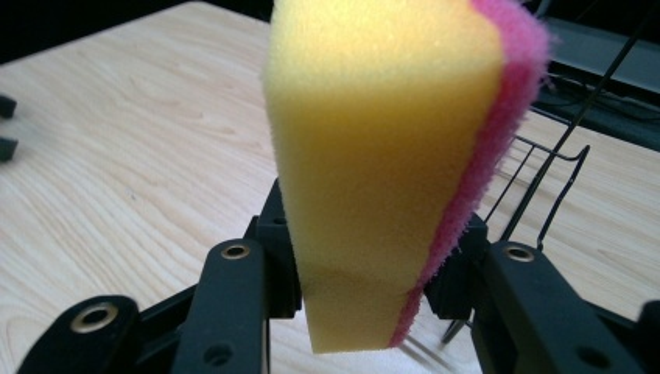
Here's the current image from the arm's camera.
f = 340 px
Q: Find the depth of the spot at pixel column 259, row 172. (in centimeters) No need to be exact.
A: That's 32 cm.
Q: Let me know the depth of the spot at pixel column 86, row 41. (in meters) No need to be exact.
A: 0.50 m or so.
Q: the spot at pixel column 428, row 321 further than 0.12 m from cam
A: yes
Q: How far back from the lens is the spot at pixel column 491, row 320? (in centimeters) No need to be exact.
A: 7 cm, roughly.
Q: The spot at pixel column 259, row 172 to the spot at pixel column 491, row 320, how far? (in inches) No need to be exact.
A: It's about 11 in.
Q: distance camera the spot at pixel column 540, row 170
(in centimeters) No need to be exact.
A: It's about 31 cm away.
